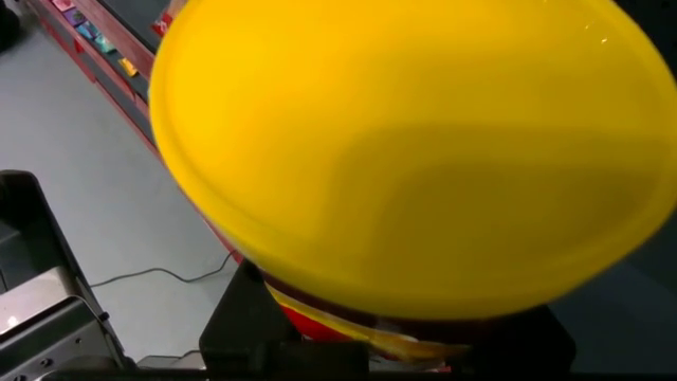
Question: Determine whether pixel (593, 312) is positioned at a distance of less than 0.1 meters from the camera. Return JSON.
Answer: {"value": false}

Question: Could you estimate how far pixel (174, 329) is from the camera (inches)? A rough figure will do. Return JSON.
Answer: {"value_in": 46}

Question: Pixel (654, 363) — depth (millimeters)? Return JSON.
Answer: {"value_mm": 233}

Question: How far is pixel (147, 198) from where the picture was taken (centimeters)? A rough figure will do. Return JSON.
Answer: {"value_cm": 141}

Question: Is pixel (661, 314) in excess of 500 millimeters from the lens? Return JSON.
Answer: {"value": false}

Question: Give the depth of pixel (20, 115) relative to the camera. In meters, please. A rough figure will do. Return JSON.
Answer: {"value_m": 1.66}

